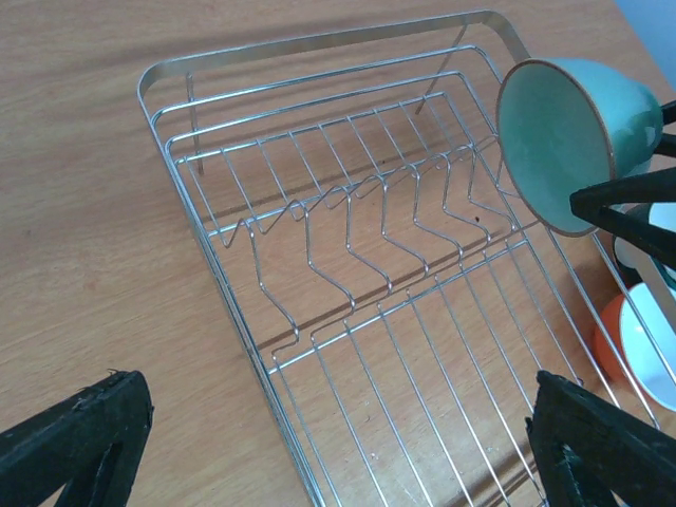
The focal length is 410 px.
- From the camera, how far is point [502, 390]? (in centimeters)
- 37.2 centimeters.
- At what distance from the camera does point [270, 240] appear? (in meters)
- 0.345 meters.
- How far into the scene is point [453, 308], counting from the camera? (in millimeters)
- 380 millimeters.
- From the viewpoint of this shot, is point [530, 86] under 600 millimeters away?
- Yes.
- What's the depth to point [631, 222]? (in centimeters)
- 21.9 centimeters.
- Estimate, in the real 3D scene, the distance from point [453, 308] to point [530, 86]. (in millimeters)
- 197 millimeters.
